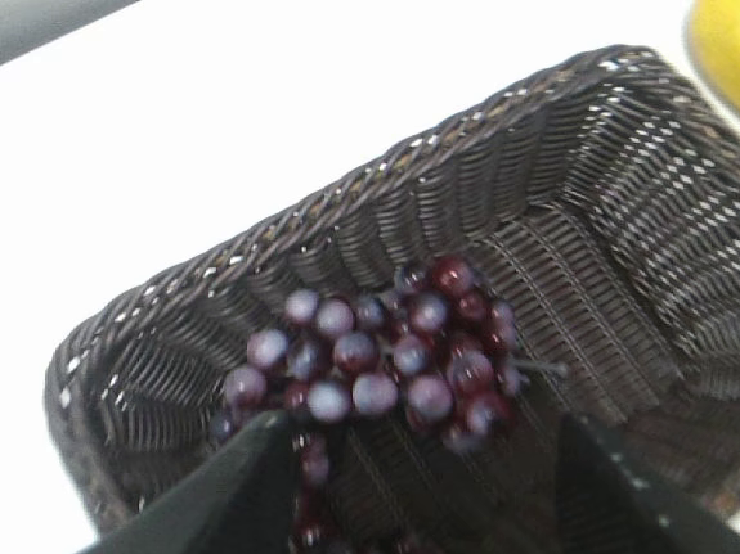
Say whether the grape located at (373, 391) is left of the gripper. yep
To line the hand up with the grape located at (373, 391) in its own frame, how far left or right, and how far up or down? To center the grape located at (373, 391) on the tool axis, the gripper moves 20 mm to the left and 61 mm down.
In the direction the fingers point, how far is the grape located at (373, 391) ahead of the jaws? The gripper's remaining advance to be level with the grape located at (373, 391) is 133 mm.
